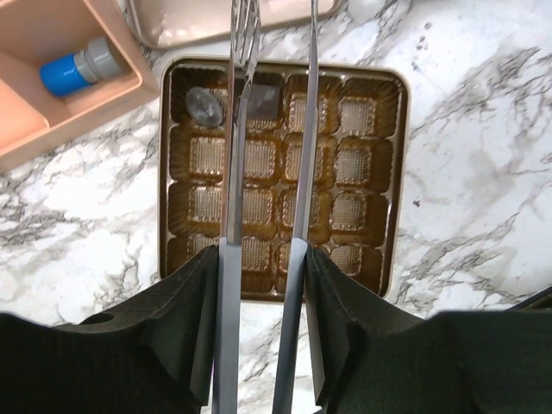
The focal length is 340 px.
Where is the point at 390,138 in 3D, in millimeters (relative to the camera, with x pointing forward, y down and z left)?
(257, -55, -85)

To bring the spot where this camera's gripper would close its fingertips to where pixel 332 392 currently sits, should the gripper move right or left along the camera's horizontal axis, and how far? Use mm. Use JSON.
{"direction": "right", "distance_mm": 20}

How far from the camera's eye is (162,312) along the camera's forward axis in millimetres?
77

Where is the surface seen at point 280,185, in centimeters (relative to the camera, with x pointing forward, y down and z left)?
(30.4, -2.3, -0.2)

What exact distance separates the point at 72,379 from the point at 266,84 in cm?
24.7

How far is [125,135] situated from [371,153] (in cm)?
22.2

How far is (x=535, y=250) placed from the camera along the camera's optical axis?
322mm

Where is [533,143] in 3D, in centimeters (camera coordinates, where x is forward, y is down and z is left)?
(30.9, -6.2, -23.5)

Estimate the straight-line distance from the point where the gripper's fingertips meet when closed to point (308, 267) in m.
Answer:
0.026

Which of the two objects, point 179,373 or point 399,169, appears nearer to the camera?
point 179,373

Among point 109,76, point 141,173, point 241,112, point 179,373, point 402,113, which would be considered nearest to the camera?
point 179,373

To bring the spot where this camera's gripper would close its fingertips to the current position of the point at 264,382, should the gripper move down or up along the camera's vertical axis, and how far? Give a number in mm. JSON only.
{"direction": "down", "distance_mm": 153}

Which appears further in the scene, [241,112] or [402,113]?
[402,113]

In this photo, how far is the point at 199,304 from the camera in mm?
108

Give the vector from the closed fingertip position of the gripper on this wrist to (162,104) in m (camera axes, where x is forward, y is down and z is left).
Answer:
(0.097, -0.097, 0.078)

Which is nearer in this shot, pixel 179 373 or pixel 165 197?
pixel 179 373

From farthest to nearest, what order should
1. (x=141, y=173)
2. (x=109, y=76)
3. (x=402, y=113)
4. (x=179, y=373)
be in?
(x=141, y=173), (x=109, y=76), (x=402, y=113), (x=179, y=373)

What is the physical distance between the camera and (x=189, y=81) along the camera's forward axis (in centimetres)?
26.2

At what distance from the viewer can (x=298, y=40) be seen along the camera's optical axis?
0.296 metres

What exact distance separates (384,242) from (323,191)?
7.3 cm

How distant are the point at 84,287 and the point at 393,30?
1.220 feet

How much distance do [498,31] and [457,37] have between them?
3.7cm

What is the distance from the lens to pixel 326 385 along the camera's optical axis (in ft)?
0.306

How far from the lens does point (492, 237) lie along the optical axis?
1.049ft

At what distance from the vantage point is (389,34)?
0.971 feet

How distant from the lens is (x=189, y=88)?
26.9 centimetres

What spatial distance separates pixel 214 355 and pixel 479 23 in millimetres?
343
